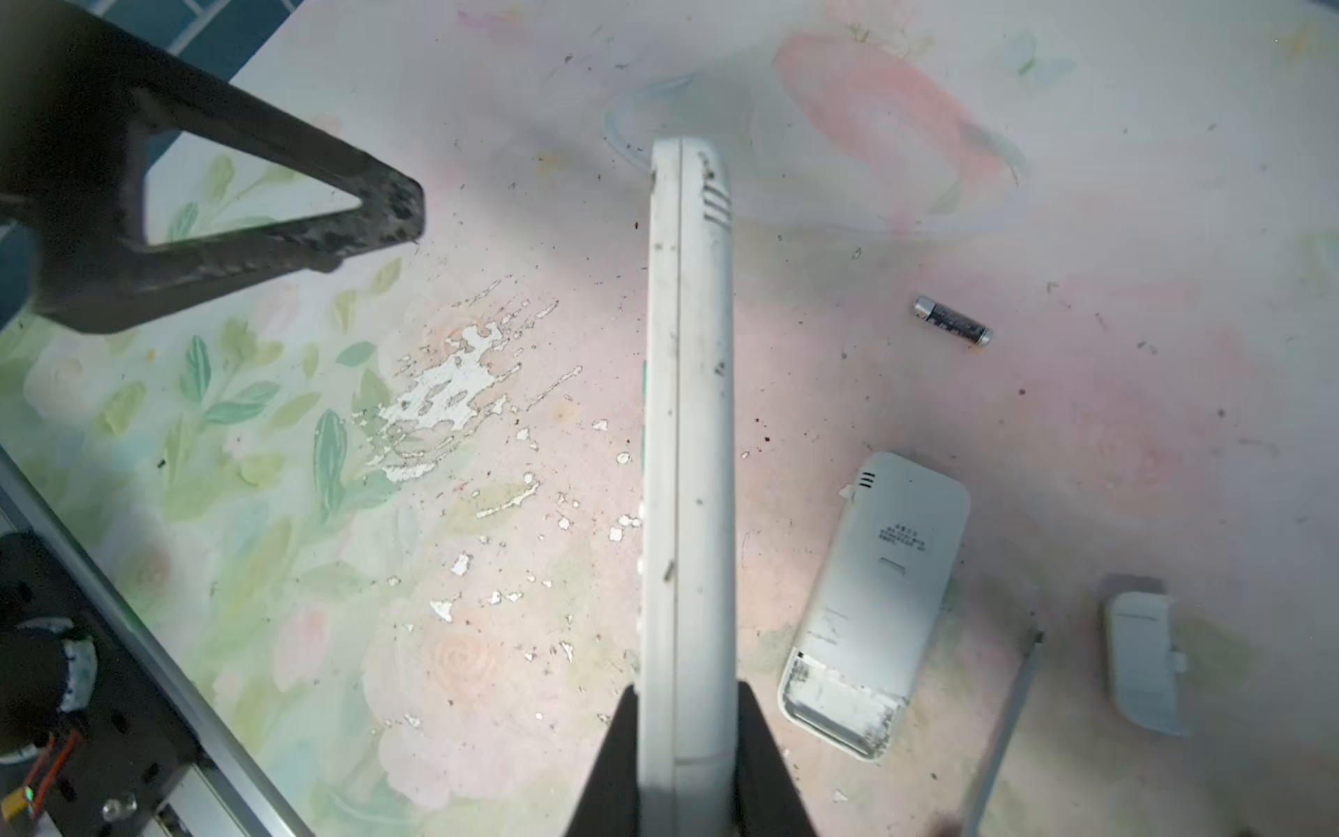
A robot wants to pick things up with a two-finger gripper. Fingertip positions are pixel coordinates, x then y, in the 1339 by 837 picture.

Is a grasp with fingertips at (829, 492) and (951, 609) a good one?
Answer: Yes

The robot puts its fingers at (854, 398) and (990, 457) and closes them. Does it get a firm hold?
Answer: No

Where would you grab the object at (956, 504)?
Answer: [[799, 564], [948, 634]]

